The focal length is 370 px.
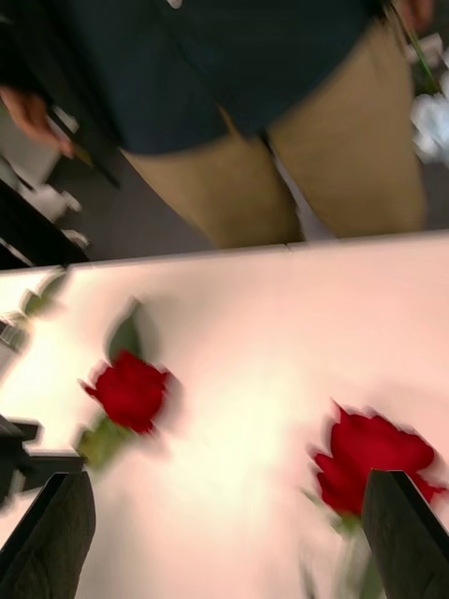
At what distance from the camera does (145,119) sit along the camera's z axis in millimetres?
393

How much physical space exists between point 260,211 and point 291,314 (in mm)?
203

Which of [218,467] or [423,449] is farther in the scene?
[218,467]

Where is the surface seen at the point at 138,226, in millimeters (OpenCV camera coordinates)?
(-401, -367, 1825)

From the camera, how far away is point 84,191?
2253 mm

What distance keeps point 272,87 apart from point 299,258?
170 mm

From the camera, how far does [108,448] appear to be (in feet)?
1.280

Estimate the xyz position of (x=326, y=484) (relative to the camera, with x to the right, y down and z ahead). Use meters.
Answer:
(0.074, 0.126, 0.251)

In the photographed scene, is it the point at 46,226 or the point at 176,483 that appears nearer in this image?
the point at 176,483

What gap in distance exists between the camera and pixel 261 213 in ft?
1.723

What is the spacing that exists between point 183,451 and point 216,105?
0.351 metres

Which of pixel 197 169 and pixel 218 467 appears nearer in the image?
pixel 218 467

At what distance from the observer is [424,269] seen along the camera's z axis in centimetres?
33.5

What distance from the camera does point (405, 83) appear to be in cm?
37.7

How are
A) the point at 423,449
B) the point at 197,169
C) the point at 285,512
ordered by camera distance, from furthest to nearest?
the point at 197,169 > the point at 285,512 > the point at 423,449

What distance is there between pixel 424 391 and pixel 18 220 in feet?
4.978

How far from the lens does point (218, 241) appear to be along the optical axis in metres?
0.580

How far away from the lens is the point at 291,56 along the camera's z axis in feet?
1.059

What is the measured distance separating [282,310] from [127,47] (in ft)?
0.942

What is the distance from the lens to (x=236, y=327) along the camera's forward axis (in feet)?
1.309

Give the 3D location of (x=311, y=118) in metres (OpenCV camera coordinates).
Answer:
(0.094, -0.186, 0.372)

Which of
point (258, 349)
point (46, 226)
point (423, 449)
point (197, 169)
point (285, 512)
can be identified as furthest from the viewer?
point (46, 226)

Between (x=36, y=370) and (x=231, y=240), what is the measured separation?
1.116 feet
